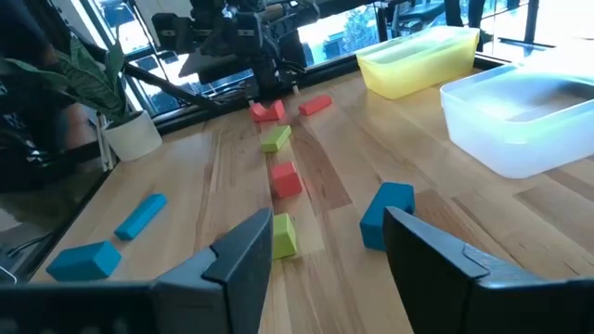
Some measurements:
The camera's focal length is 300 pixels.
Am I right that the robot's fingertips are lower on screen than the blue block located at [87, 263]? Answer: No.
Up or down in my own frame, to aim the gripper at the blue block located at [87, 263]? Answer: In the gripper's own frame, the vertical direction toward the blue block located at [87, 263] is down.
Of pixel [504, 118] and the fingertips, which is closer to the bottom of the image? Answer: The fingertips are nearer the bottom of the image than pixel [504, 118].
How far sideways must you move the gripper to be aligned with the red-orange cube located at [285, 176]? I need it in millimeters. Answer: To be in line with the red-orange cube located at [285, 176], the fingertips should slide 31 millimeters to the left.
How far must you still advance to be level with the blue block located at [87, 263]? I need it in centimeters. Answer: The along-axis distance from the fingertips to the blue block located at [87, 263] works out to 16.6 centimeters.
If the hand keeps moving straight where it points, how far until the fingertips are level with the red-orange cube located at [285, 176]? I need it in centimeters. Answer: Along the gripper's pointing direction, the red-orange cube located at [285, 176] lies ahead of the fingertips by 23.9 centimeters.
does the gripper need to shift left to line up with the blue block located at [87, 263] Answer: yes
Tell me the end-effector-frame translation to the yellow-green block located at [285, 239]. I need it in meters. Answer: The TCP reaches the yellow-green block located at [285, 239] after a tool-frame translation of 0.026 meters to the left, 0.106 meters down and 0.144 meters forward.
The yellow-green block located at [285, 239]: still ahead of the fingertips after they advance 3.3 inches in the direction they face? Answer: yes
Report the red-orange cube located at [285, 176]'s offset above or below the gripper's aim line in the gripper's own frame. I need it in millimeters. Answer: The up/down move of the end effector in its own frame that lines it up with the red-orange cube located at [285, 176] is 81 millimeters down.
